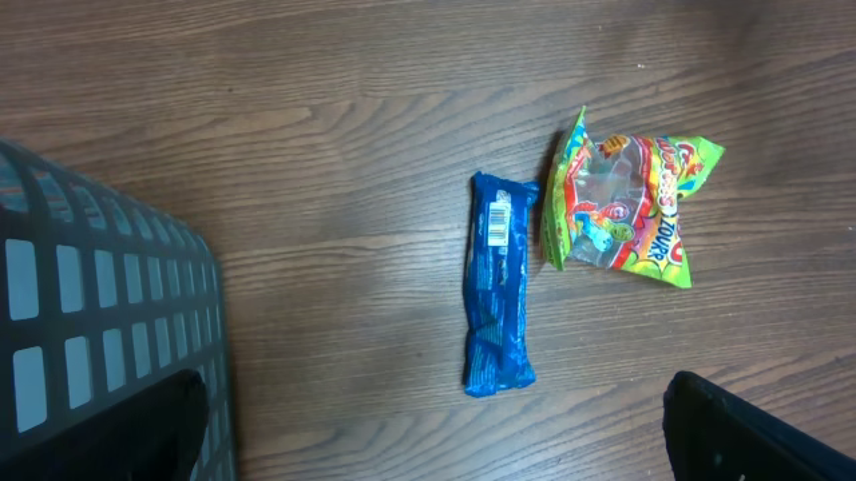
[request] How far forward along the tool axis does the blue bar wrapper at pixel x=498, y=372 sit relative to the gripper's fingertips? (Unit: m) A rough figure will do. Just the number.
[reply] 0.21
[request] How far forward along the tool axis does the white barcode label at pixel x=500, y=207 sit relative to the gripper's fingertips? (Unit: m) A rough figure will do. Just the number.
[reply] 0.27
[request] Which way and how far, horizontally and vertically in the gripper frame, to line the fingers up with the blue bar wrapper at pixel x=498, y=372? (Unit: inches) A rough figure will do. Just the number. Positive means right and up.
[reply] +2, -7
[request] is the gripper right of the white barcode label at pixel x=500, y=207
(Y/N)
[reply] N
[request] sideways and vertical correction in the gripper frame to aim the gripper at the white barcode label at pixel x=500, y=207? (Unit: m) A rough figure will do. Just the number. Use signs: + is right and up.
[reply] +0.06, -0.06
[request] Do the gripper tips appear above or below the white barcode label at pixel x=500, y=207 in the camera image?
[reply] below
